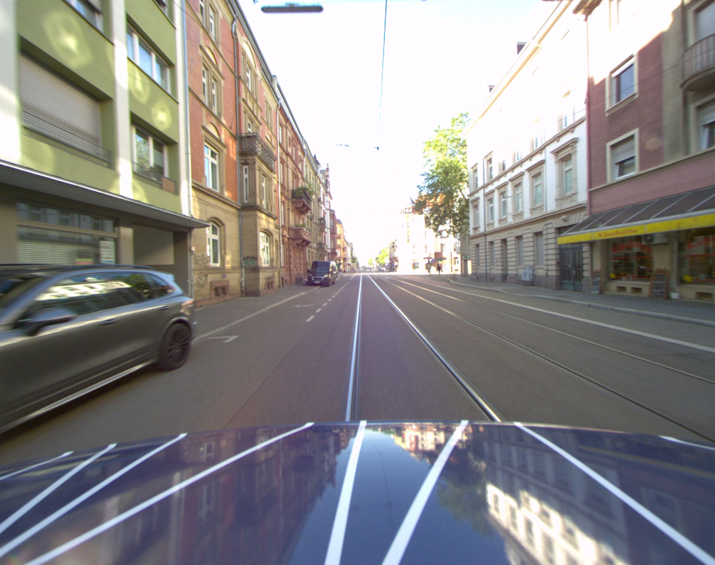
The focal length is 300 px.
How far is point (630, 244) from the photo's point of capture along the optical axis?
1356 centimetres

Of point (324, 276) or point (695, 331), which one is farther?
point (324, 276)

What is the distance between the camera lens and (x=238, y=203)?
661 inches

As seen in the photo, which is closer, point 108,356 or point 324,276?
point 108,356

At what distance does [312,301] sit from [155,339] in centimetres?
1161

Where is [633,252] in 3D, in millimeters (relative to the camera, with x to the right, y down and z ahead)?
(12639, -1360, 13447)

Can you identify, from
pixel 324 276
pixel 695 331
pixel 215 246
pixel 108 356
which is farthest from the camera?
pixel 324 276

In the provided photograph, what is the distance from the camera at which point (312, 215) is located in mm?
41160

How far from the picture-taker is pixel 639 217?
34.8 ft

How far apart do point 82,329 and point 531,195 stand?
72.1 feet

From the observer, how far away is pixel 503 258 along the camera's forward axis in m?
23.6

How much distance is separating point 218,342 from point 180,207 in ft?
21.6

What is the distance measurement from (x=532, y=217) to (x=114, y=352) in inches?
844

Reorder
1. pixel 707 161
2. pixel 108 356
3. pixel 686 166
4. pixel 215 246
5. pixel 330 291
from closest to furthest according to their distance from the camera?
pixel 108 356 < pixel 707 161 < pixel 686 166 < pixel 215 246 < pixel 330 291

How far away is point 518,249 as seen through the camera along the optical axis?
21.3 metres

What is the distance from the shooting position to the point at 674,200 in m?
10.1

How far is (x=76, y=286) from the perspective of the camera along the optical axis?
3603mm

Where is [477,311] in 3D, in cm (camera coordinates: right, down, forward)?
(428, 103, 1067)

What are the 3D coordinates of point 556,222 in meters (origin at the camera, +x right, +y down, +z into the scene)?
(11.20, -3.37, 16.58)

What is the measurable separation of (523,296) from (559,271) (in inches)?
132

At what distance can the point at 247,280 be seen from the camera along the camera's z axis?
17108mm

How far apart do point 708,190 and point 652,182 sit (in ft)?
6.67

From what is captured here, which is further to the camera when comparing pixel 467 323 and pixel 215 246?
pixel 215 246
